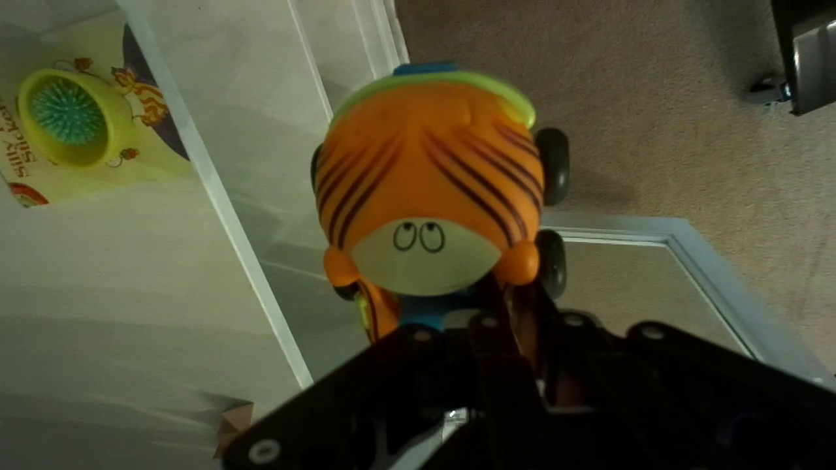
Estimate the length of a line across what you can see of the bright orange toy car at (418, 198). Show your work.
Real size ≈ 8.6 cm
Opposite edges: (318, 213), (567, 177)
Size in pixels = √((567 - 318)² + (213 - 177)²) = 252 px
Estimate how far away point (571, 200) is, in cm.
99.4
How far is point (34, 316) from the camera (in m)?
0.407
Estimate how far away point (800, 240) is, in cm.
99.0
